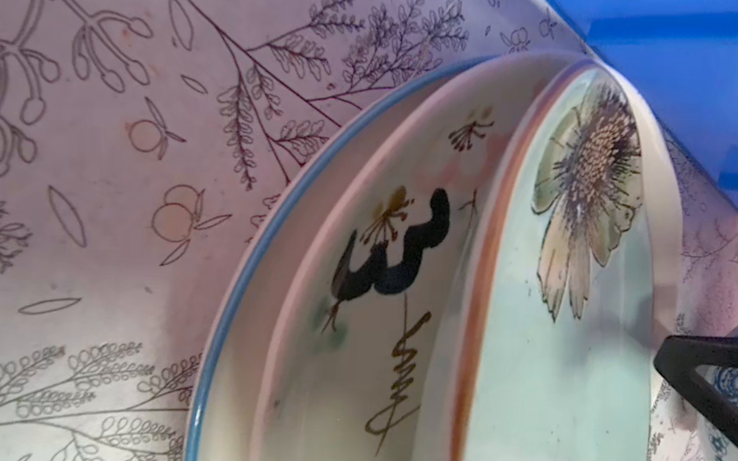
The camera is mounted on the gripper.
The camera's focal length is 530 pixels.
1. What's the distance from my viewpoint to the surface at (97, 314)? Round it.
0.13 metres.
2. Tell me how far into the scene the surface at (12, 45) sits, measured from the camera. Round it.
0.11 metres.
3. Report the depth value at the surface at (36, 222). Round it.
0.12 metres.
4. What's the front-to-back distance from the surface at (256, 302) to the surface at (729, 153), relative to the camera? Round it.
0.11 metres.
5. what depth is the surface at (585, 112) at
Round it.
0.14 metres.
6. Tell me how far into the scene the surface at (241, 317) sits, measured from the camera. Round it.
0.13 metres.
